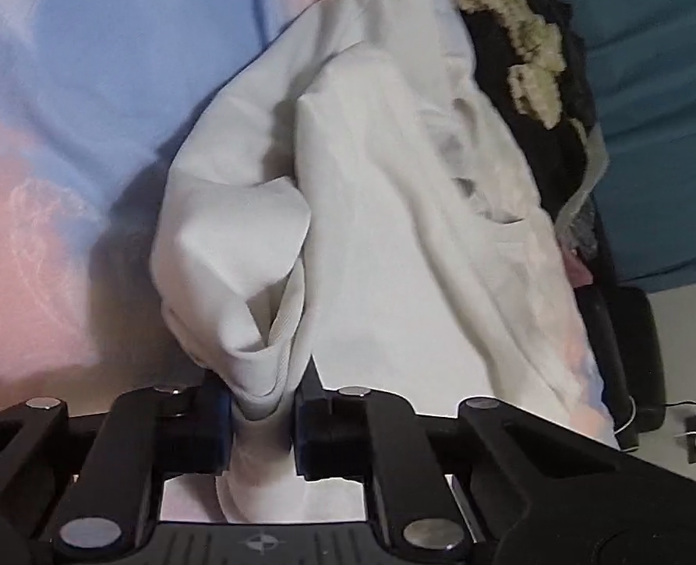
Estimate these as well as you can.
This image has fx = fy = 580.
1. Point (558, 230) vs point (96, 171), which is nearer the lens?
point (96, 171)
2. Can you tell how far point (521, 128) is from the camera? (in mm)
1209 mm
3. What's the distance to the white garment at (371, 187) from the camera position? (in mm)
264 mm
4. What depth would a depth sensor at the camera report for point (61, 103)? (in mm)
154 mm
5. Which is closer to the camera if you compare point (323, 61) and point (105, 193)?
point (105, 193)
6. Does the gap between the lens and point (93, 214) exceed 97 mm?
yes
